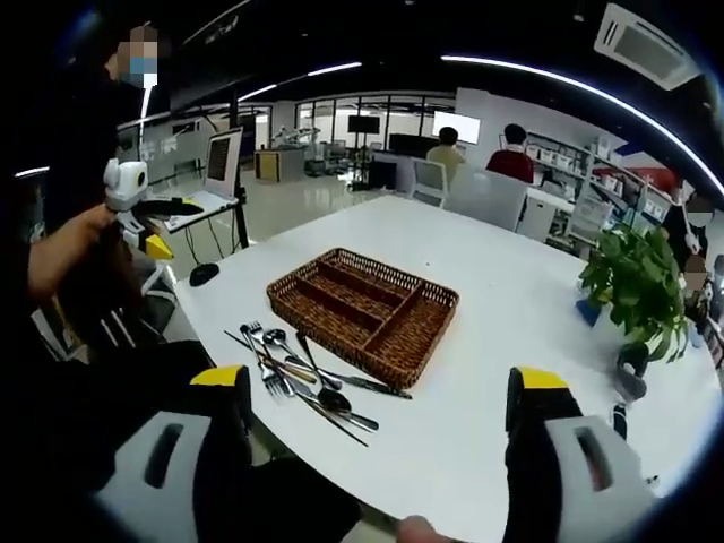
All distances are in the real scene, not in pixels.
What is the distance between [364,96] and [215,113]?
3.79m

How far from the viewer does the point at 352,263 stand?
639mm

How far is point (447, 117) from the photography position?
2523mm

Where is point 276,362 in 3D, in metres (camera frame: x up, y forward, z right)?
(-0.175, 0.371, -0.176)

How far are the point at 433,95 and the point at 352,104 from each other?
1.98 m

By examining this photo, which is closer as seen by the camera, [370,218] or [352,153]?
[370,218]

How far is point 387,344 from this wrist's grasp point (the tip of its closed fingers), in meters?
0.32

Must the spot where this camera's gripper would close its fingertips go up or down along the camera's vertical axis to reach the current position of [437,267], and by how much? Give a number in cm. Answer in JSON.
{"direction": "up", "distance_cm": 4.5}

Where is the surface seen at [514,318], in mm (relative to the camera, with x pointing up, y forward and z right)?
(-136, 511, 346)

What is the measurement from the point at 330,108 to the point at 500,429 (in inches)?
251.86

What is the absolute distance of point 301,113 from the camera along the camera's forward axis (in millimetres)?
5062

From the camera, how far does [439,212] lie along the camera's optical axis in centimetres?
116.9

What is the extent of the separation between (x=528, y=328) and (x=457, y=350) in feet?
0.72

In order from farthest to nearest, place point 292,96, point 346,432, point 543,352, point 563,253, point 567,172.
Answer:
point 292,96, point 567,172, point 563,253, point 543,352, point 346,432

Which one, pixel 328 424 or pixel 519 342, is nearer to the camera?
pixel 328 424

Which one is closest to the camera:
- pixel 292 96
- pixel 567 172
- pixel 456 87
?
pixel 567 172

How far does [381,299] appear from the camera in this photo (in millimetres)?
523

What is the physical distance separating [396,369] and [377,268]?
311mm

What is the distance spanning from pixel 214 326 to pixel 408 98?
5.89 metres

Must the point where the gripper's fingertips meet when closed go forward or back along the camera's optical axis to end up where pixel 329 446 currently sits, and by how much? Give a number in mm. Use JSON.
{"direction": "forward", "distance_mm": 131}

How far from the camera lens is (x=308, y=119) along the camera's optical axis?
5151 millimetres

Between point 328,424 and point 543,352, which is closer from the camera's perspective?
point 328,424

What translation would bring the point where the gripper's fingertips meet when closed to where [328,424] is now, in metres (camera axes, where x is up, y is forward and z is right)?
(-0.183, 0.161, -0.081)

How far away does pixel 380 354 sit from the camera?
409 mm

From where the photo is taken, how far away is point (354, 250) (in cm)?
74.9

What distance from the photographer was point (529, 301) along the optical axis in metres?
0.57

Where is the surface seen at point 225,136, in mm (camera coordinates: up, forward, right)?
(459, 638, -538)
